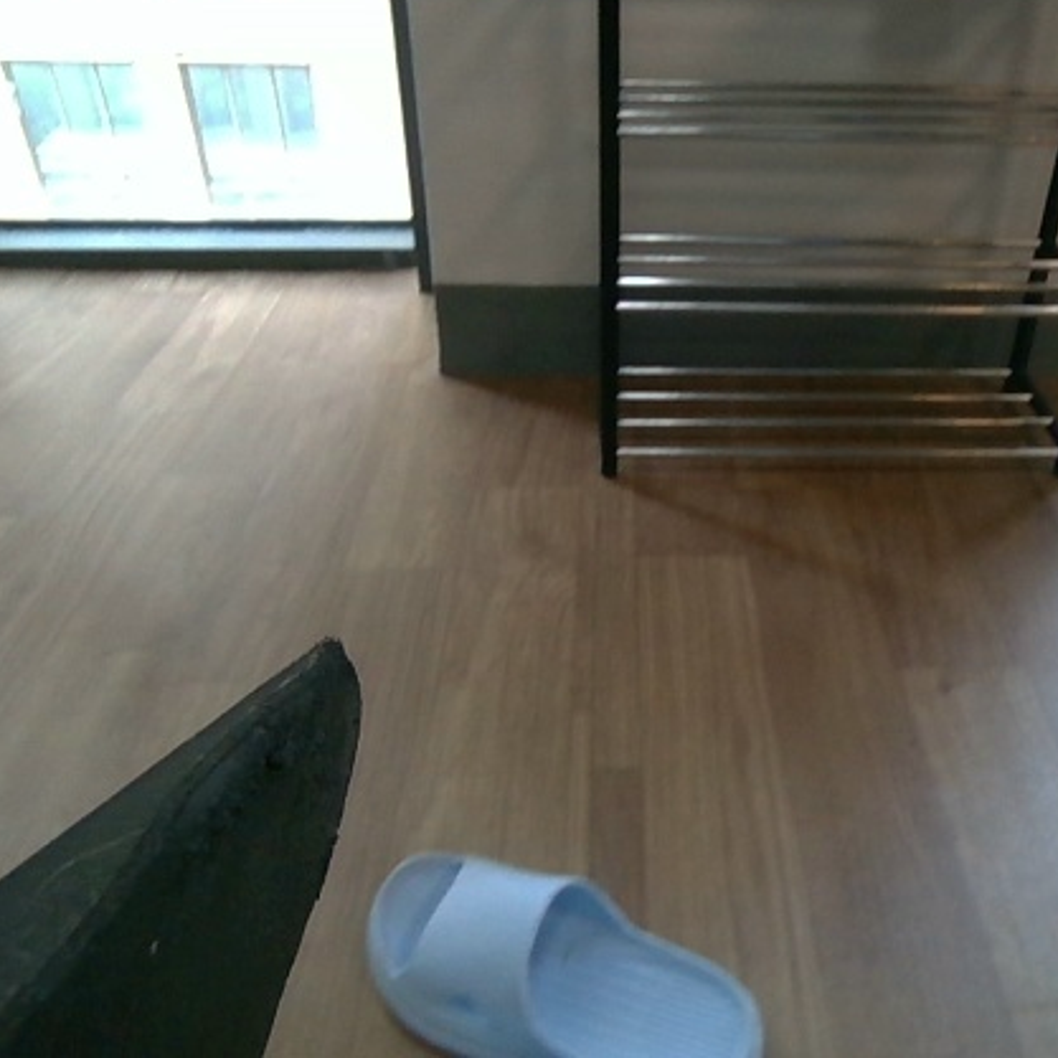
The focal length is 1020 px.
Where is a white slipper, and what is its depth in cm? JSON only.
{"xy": [503, 962], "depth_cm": 56.1}
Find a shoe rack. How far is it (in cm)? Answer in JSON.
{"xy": [673, 409], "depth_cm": 114.8}
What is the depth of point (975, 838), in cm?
67.1
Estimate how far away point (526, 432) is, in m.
1.113
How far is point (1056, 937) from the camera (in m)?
0.611
